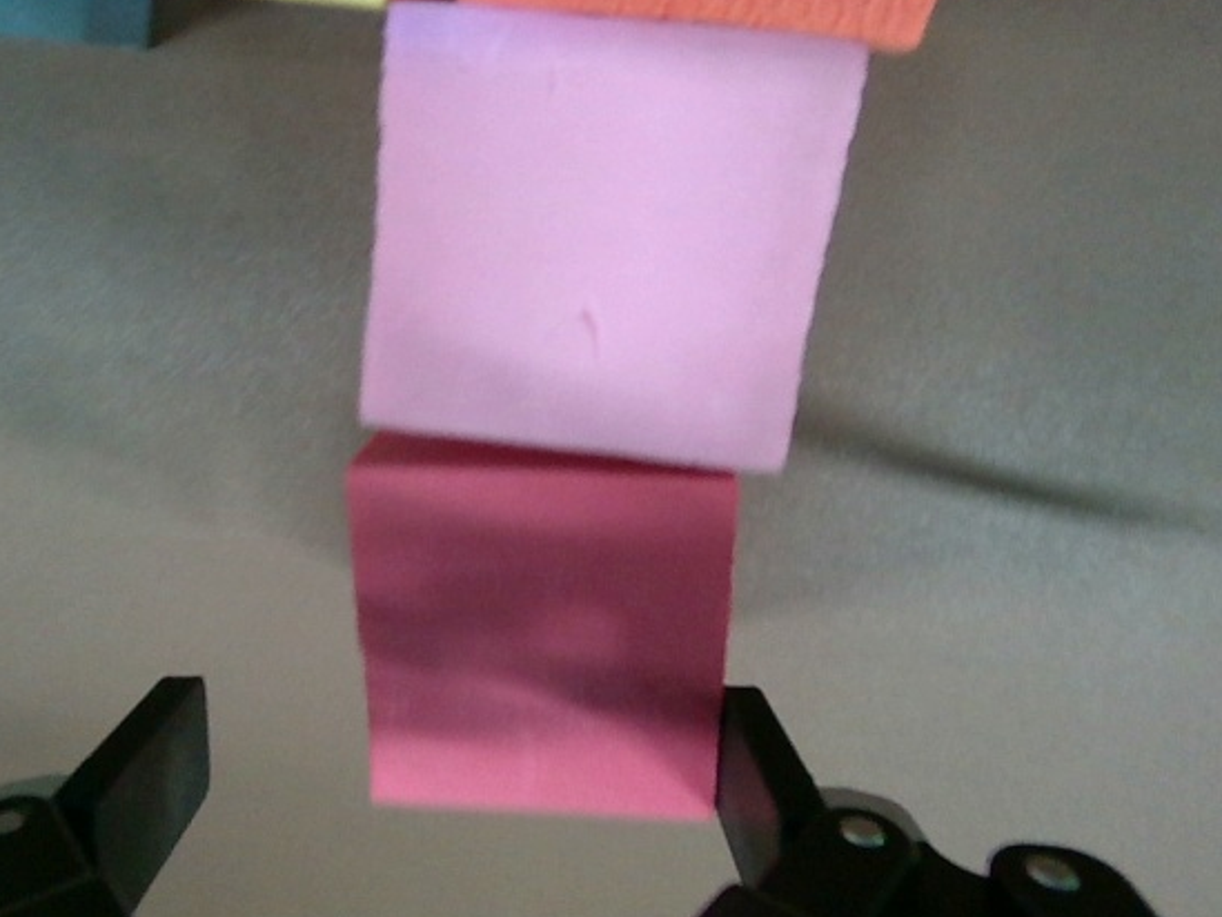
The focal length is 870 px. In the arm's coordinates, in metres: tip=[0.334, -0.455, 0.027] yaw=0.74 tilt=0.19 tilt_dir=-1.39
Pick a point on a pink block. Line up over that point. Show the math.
Pink block: at (608, 192)
Where the gripper would land: (464, 729)
Offset right in the image ≈ 0.027 m
Offset up in the image ≈ 0.099 m
Image right, in the arm's axes = (cos(yaw), sin(yaw)) = (cos(0.74), sin(0.74)) = (0.738, 0.674)
Image up, in the arm's axes = (-sin(yaw), cos(yaw)) = (-0.674, 0.738)
Move = offset right × image right + offset up × image up = 0.027 × (0.738, 0.674) + 0.099 × (-0.674, 0.738) = (-0.047, 0.091) m
New position = tip + move = (0.334, -0.455) + (-0.047, 0.091) = (0.287, -0.364) m
Length of the move = √((-0.047)² + 0.091²) = 0.102 m
Lined up to begin with (within 0.02 m)? 0.102 ≥ 0.02, so no
